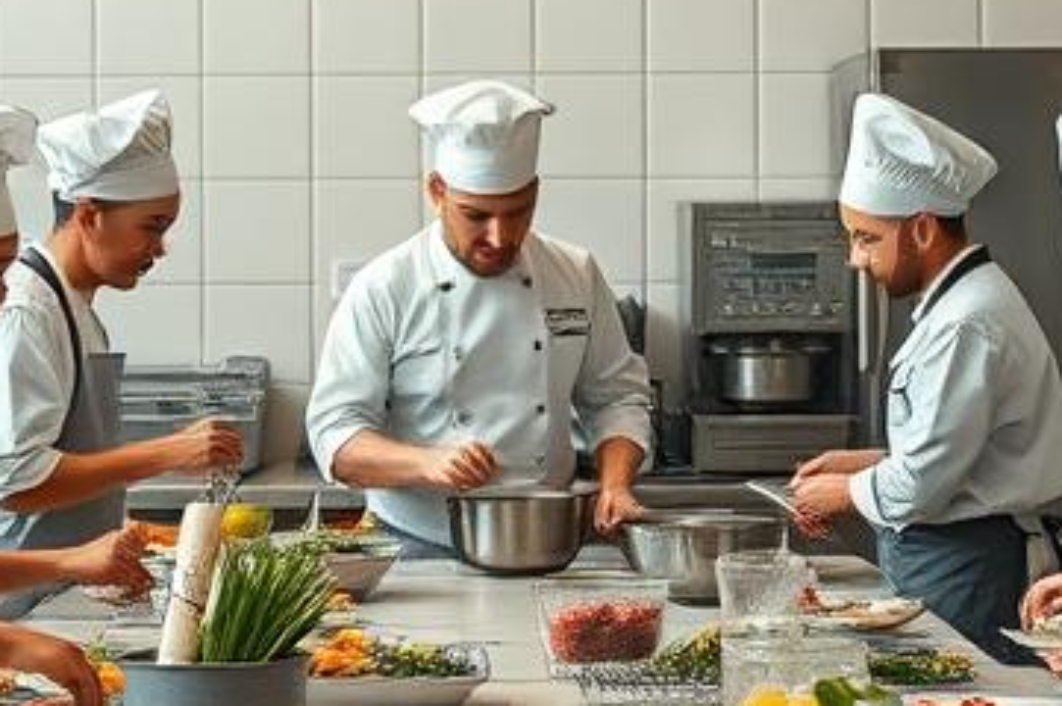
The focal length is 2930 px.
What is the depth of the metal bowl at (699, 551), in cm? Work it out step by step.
Endpoints: (625, 543), (785, 543)
Real size ~ 22.7 cm
Size in the image = 785 - 625 = 160 px
Depth = focal length * real size / size in the image = 2930 * 22.7 / 160 = 415.7 cm
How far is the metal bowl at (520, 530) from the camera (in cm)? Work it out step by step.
Endpoints: (450, 530), (587, 530)
Real size ~ 20.5 cm
Size in the image = 587 - 450 = 137 px
Depth = focal length * real size / size in the image = 2930 * 20.5 / 137 = 438.4 cm
